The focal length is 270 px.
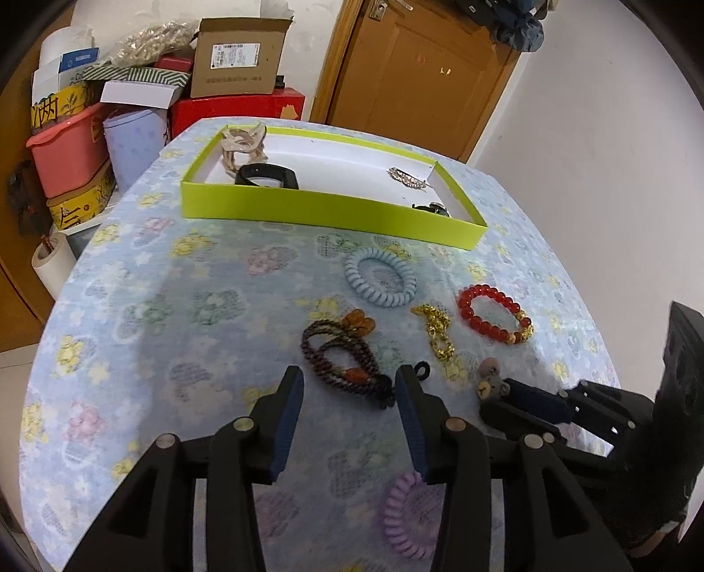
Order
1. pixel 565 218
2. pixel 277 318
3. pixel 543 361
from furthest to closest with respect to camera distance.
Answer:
1. pixel 565 218
2. pixel 543 361
3. pixel 277 318

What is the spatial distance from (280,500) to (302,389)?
2.18 inches

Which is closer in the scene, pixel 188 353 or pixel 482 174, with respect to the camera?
pixel 188 353

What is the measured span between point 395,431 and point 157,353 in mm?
135

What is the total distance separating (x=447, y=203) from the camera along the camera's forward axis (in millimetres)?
298

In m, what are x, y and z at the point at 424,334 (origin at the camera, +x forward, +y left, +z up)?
(0.175, -0.051, -0.022)

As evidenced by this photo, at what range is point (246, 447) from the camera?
6.8 cm

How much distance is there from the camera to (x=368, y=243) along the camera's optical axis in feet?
0.71

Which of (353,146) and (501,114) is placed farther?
(501,114)

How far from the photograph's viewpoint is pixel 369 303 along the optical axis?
0.18 metres

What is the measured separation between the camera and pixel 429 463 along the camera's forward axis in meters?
0.06

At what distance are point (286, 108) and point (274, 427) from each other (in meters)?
0.85

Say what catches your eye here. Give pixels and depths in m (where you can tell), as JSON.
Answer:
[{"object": "red bead bracelet", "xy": [493, 315]}, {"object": "charm", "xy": [489, 387], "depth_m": 0.145}, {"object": "lime-green tray", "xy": [330, 216], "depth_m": 0.206}, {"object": "brown bead bracelet", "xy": [339, 352]}, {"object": "gold chain", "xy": [436, 330]}, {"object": "blue coil tie", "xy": [381, 282]}]

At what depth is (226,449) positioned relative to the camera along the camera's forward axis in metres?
0.06

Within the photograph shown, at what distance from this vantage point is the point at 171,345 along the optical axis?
12.4cm

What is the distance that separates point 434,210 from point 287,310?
7.81 inches

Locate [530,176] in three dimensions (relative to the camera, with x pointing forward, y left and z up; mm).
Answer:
(1001, -896, 619)

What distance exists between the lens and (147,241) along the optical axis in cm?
15.9
